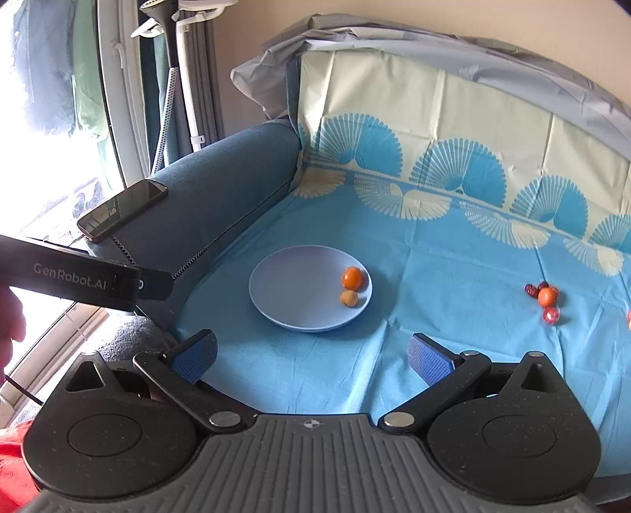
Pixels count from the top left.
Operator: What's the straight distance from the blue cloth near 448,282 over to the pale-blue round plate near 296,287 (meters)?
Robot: 0.271
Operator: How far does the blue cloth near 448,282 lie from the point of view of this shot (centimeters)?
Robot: 49.5
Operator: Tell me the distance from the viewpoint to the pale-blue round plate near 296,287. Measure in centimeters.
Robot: 48.3
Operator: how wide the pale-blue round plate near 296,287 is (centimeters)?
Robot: 19.5
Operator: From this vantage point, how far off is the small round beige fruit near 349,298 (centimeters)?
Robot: 44.5
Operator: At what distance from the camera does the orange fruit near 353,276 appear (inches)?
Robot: 18.5
